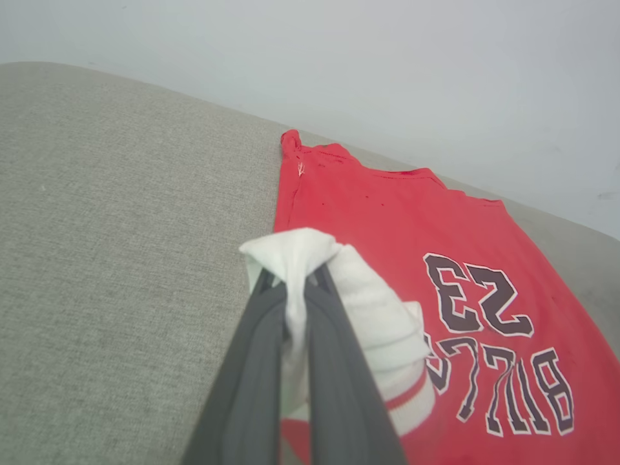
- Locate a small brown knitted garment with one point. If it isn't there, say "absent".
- absent
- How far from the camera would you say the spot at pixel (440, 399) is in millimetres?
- I'd say 209mm.
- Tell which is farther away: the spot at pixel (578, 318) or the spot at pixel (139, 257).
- My answer is the spot at pixel (578, 318).
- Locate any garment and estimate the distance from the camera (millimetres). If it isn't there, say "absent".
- (325, 194), 325mm
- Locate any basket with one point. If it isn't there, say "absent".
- absent
